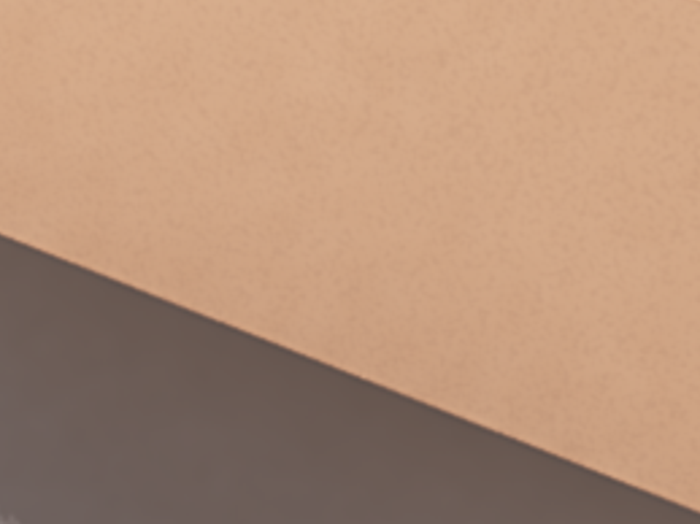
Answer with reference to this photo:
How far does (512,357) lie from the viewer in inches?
23.59

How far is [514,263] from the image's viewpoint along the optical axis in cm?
57.6

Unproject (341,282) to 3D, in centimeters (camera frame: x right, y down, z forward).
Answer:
(-0.2, 0.6, 61.9)

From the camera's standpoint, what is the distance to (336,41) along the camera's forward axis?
0.561 m

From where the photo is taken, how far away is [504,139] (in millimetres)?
550

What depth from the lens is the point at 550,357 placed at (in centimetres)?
59.1

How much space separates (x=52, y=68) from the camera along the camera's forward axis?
629 mm

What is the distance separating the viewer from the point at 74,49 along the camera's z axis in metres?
0.619

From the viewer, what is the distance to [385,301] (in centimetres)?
61.3

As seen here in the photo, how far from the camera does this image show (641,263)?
55.0cm
